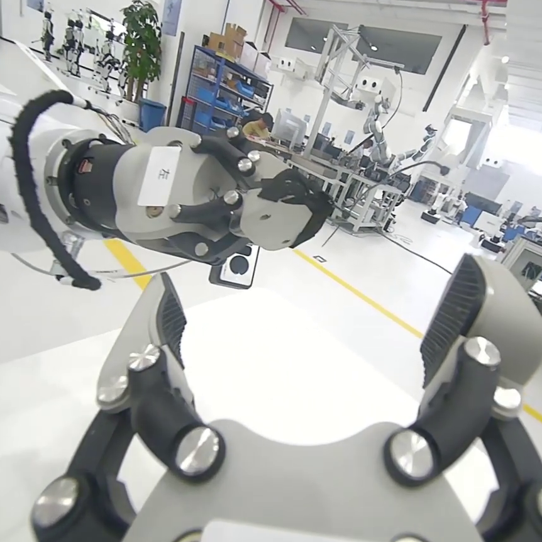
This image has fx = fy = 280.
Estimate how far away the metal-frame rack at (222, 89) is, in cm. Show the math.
True size ≈ 134.4 cm
Edge pixels: (187, 85), (264, 110)
Size in the image = sqrt((264 - 187)^2 + (110 - 85)^2) = 81 px
Distance from the camera = focal length * true size / size in the image = 280 * 134.4 / 81 = 464.6 cm
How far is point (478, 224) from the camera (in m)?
6.424
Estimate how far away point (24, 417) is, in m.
0.300
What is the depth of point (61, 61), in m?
5.623
